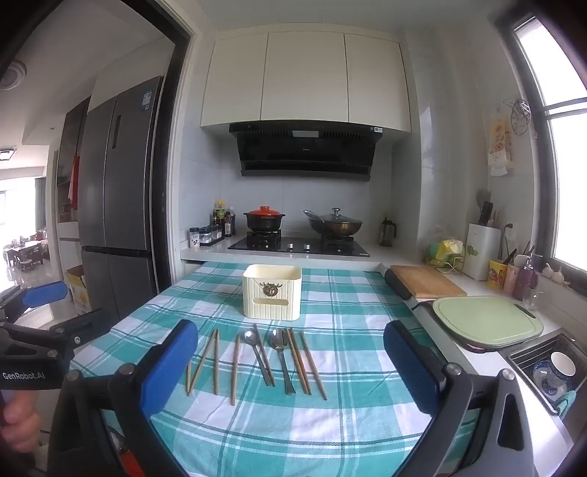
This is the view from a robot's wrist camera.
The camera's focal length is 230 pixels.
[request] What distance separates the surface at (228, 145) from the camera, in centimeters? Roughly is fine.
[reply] about 154 cm
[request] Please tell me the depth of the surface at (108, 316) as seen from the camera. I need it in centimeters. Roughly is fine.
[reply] about 12 cm
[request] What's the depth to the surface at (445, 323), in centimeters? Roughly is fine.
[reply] about 44 cm
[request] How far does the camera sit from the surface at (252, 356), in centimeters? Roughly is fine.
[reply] about 46 cm
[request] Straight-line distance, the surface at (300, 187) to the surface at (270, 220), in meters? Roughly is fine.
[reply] about 0.42 m
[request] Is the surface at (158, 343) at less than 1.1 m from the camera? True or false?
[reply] true
